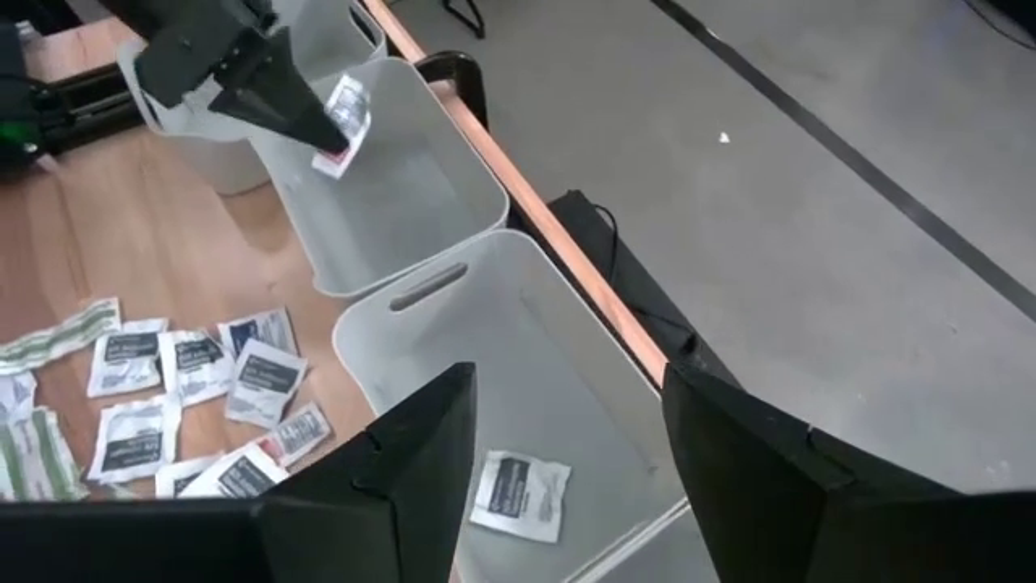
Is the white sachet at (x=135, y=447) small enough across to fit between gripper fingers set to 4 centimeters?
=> no
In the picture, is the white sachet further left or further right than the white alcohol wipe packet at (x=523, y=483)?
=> left
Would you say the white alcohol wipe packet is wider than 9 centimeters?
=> no
